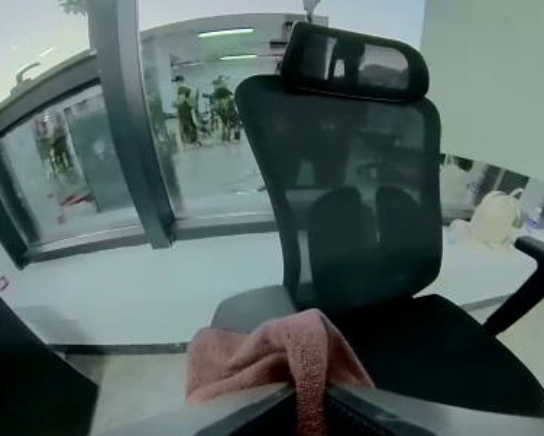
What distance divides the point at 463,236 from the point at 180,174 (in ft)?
4.101

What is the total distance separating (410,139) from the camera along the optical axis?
0.508 m

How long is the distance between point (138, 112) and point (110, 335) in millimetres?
827

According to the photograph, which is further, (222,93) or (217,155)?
(217,155)

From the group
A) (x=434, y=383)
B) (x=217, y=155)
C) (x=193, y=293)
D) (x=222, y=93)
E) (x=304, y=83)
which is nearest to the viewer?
(x=434, y=383)

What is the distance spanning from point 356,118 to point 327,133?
0.289ft

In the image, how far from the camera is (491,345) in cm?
29.9

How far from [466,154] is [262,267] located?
85.9cm

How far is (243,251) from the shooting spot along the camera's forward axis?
789 mm

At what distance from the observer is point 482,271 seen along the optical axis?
2.198 ft

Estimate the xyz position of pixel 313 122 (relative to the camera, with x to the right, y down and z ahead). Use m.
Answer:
(0.084, -0.212, 0.477)

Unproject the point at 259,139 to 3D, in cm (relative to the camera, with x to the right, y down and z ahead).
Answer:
(-2.7, -16.1, 46.1)

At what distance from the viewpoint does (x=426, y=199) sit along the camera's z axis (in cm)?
50.1

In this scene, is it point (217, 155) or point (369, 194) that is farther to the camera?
point (217, 155)

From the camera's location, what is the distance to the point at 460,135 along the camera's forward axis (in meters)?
0.618

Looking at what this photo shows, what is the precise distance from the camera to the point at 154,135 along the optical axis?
78.2cm

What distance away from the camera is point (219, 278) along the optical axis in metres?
0.691

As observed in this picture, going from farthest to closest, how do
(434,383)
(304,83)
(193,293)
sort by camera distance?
(193,293) > (304,83) > (434,383)

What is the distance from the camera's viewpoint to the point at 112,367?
0.755m

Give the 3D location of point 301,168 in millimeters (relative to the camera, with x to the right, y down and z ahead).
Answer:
(61, -105, 470)

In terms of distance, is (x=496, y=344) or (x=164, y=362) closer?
(x=496, y=344)

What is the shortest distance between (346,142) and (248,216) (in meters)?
0.516

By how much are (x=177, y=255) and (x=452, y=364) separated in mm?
908
